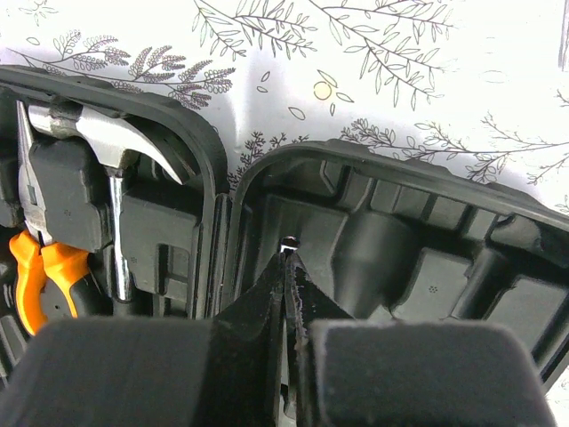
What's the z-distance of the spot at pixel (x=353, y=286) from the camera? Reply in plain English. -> It's about 5.8 inches away.
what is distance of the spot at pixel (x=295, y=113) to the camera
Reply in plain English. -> Somewhere near 5.7 inches.
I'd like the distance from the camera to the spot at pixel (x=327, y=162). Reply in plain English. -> 5.0 inches, roughly.
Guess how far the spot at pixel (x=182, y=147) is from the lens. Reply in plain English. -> Around 5.5 inches.
